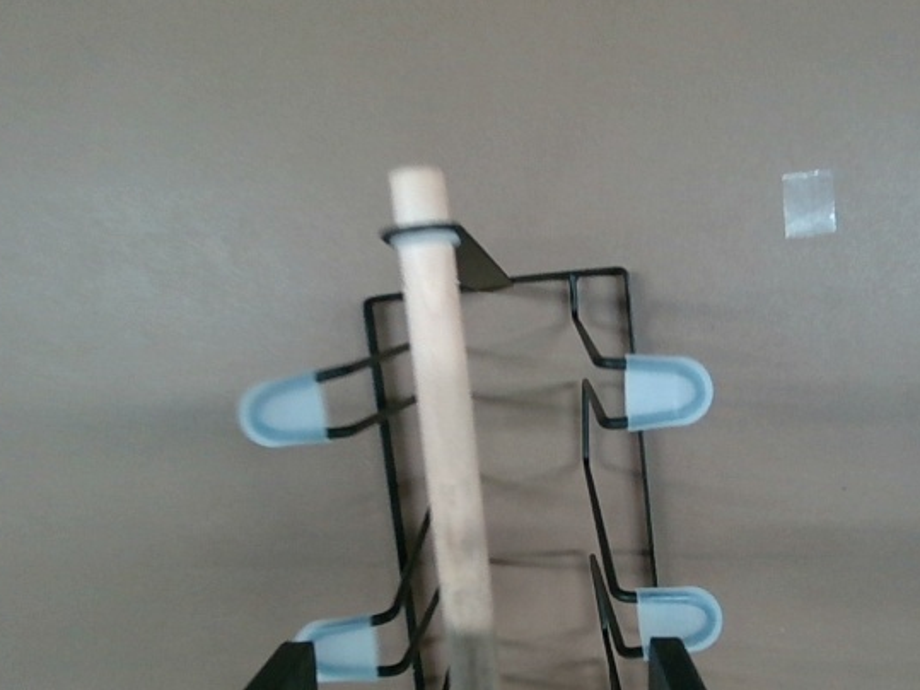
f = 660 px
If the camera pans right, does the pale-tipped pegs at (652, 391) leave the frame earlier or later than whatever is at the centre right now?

later

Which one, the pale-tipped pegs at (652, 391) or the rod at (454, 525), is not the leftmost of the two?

the pale-tipped pegs

